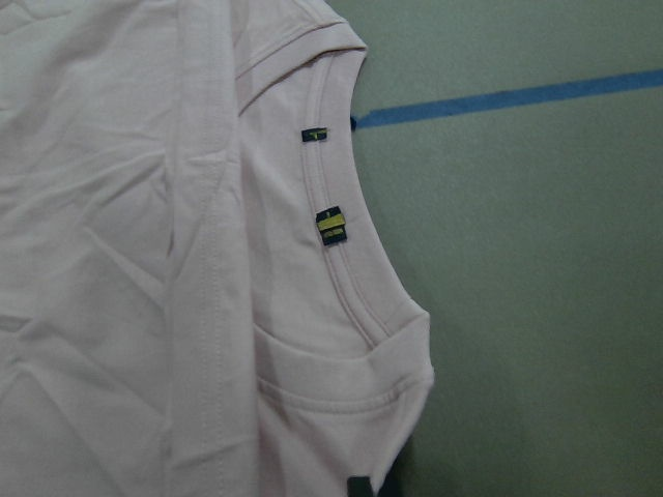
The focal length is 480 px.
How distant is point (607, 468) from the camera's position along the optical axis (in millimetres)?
171

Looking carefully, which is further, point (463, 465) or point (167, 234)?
point (167, 234)

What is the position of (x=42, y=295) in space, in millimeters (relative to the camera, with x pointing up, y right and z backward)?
(-22, -130, -215)

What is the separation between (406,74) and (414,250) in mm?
100

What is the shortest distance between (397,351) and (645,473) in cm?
9.7

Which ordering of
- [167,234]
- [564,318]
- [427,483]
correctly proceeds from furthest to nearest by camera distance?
[167,234], [564,318], [427,483]

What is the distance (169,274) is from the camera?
207 millimetres

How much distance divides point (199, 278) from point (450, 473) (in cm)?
12.2

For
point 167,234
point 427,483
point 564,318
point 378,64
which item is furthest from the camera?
point 378,64

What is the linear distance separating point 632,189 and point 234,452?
201mm

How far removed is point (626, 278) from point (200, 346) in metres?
0.176

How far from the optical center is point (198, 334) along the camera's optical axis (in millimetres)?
189

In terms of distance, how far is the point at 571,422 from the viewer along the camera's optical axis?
178 mm

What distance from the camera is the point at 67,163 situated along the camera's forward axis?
242 millimetres

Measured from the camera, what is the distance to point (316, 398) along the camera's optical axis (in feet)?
0.607

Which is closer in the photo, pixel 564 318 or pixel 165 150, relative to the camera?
pixel 564 318

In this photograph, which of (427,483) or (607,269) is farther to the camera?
(607,269)

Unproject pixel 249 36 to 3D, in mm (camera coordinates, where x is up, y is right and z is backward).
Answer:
(116, -46, -264)

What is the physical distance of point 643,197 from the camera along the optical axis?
0.697 feet

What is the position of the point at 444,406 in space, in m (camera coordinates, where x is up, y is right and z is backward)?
(-0.061, 0.043, -0.182)

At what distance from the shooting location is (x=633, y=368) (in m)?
0.184

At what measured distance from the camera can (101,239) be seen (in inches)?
8.74

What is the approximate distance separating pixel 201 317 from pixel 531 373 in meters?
0.131
